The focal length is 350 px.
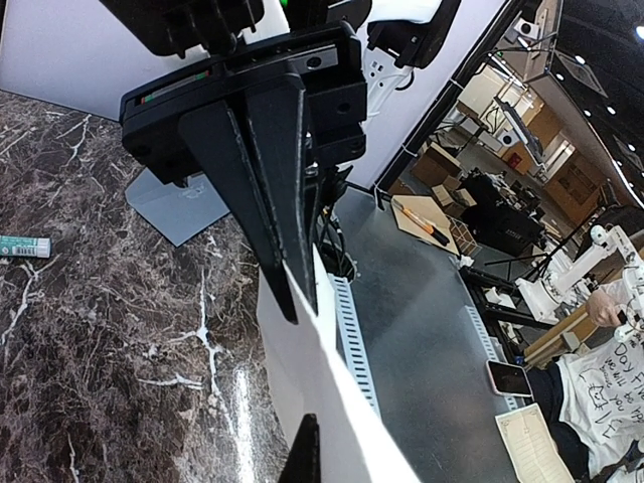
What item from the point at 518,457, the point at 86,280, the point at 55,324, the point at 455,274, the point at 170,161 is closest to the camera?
the point at 170,161

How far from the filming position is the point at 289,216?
10.9 cm

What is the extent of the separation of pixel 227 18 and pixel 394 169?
80.0cm

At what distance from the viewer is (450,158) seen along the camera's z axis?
3502 millimetres

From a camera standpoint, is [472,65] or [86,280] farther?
[472,65]

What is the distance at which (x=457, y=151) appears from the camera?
3942mm

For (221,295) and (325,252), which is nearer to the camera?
(221,295)

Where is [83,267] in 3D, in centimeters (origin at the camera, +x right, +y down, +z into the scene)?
(-28.1, 3.0, 35.7)

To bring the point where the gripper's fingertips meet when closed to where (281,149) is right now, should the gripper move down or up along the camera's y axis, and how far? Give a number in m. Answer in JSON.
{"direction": "up", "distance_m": 0.084}

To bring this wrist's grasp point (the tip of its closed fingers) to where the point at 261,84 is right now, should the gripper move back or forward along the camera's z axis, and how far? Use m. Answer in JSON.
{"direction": "forward", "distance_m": 0.020}

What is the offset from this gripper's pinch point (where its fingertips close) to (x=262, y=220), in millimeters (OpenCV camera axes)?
(-19, -61, 16)

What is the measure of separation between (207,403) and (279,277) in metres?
0.291

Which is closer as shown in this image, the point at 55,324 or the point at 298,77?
the point at 298,77

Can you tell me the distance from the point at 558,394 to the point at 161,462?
93.4cm

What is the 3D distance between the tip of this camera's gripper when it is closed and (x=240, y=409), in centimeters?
29.3

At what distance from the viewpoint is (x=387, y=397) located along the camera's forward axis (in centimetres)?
44.7

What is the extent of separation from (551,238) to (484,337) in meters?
4.170

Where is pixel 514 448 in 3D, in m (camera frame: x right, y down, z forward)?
(0.368, 0.375, 0.480)

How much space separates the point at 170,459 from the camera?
0.267 m

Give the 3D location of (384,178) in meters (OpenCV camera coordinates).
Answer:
(0.183, -0.164, 0.863)

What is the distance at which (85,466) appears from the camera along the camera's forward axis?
0.715ft

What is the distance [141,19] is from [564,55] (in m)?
6.097

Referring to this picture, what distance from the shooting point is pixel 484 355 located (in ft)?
2.086

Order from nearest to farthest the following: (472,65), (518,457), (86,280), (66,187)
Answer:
1. (86,280)
2. (66,187)
3. (518,457)
4. (472,65)

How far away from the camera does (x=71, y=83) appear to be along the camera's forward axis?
22.20 inches

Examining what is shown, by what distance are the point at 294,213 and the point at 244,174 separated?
2.1 centimetres

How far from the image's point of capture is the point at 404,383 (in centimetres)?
48.0
